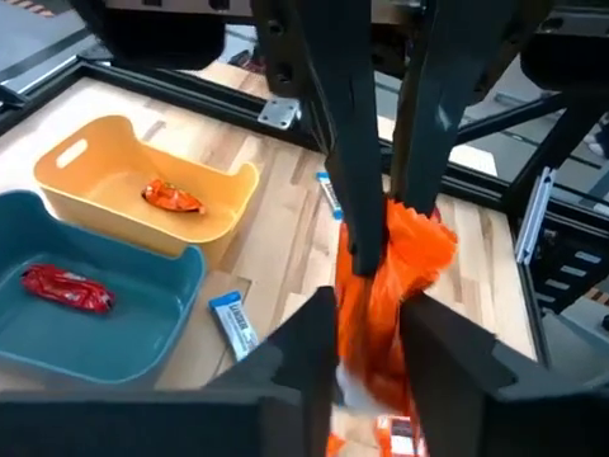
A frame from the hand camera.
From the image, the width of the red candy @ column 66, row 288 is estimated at 1.1 in.
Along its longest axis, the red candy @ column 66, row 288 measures 3.5 in.
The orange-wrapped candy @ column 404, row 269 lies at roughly 3.9 in from the camera.
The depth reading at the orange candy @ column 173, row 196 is 19.4 in.
